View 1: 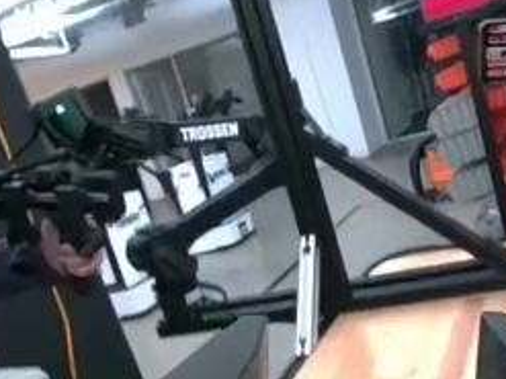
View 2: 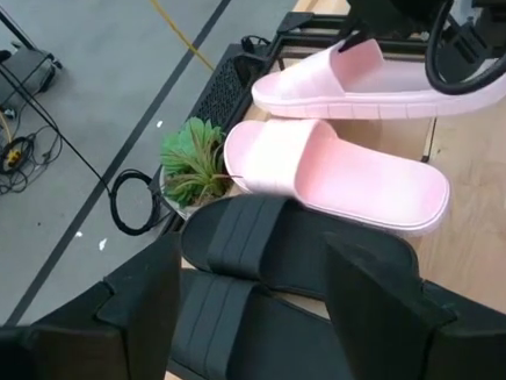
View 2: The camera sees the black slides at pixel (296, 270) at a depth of 0.4 metres.
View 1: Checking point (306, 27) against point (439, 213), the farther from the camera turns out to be point (306, 27).
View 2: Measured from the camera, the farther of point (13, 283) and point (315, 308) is point (13, 283).
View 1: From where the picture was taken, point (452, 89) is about 2.6 metres away.
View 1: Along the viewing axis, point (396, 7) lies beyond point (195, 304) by 3.8 metres.
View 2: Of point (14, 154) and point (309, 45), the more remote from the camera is point (14, 154).
